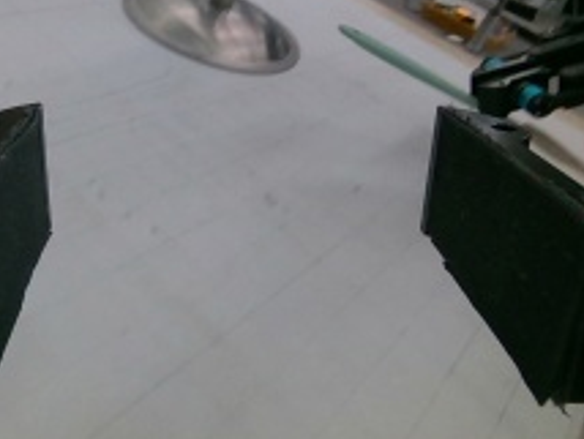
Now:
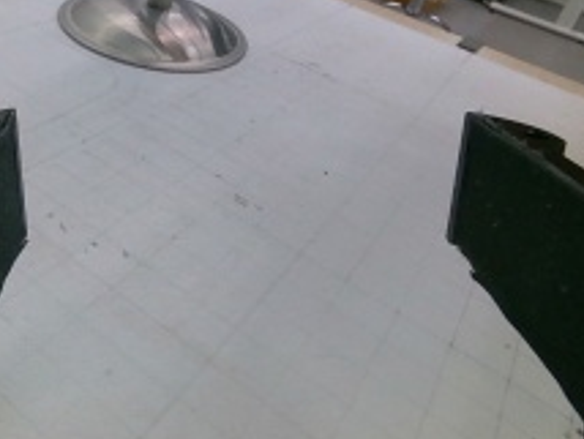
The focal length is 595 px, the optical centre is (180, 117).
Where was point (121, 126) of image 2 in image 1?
[168, 112]
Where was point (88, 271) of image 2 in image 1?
[119, 238]
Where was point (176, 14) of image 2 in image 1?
[235, 14]
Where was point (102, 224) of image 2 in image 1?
[137, 199]
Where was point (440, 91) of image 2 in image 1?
hidden
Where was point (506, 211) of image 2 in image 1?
on the gripper
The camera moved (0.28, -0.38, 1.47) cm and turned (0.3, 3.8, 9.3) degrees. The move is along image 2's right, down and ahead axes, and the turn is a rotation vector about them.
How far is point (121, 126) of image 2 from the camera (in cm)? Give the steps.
In image 1: (168, 112)
Lens distortion: small
With the camera's turn undone = (168, 112) rotated by (-0.3, -3.8, -9.3) degrees = (128, 120)
Parallax in x = 128 - 121 = 7 px, too small to triangulate
Depth ≈ 33.7 cm
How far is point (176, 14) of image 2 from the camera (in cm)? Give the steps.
In image 1: (235, 14)
Lens distortion: small
With the camera's turn undone = (235, 14) rotated by (-0.3, -3.8, -9.3) degrees = (179, 13)
Parallax in x = 179 - 176 = 3 px, too small to triangulate
Depth ≈ 47.5 cm
